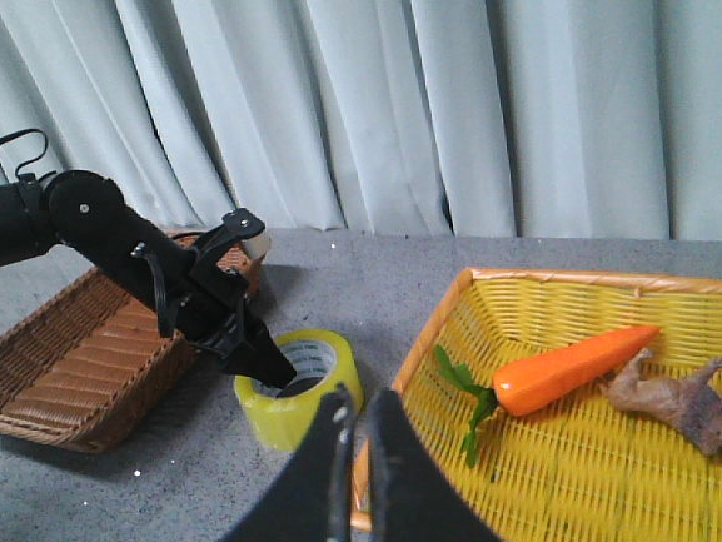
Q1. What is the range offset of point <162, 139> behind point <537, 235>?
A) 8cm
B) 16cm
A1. B

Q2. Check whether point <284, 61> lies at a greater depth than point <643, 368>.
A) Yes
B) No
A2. A

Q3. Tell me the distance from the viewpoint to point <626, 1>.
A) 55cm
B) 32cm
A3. A

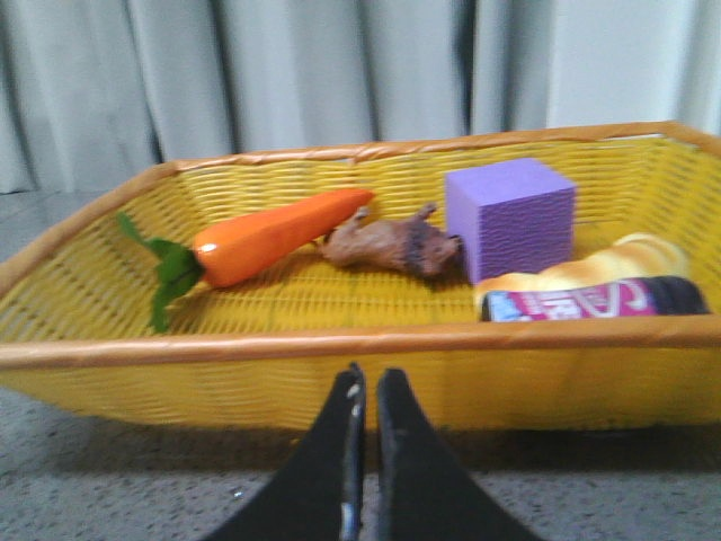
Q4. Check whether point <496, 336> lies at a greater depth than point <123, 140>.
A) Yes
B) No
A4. B

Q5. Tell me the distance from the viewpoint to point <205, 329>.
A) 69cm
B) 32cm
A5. B

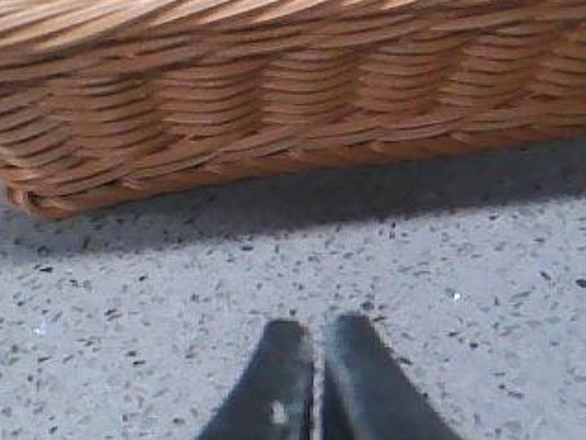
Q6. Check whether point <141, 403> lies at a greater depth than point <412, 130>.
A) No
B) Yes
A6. A

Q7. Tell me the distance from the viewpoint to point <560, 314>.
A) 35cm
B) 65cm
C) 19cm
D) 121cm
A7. C

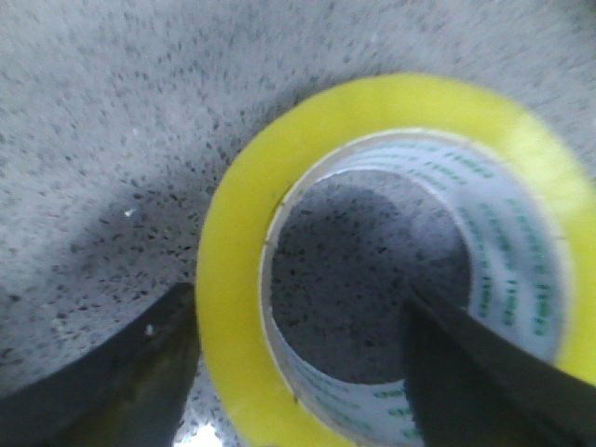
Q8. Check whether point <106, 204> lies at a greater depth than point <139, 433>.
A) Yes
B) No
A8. A

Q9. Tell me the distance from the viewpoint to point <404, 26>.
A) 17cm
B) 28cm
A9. A

